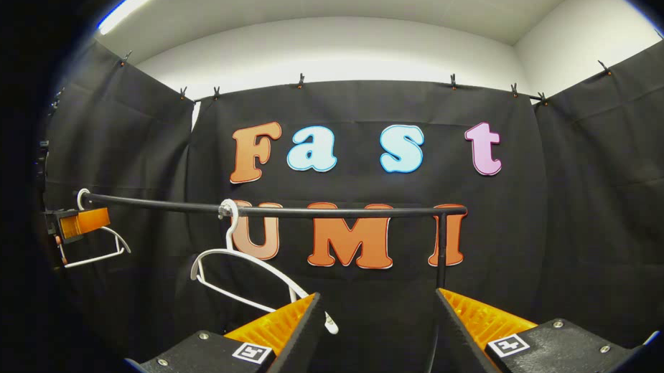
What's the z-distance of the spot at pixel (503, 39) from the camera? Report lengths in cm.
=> 137.4 centimetres
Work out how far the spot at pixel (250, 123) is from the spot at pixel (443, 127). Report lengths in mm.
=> 1020 millimetres
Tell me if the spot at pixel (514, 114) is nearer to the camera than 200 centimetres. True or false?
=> true
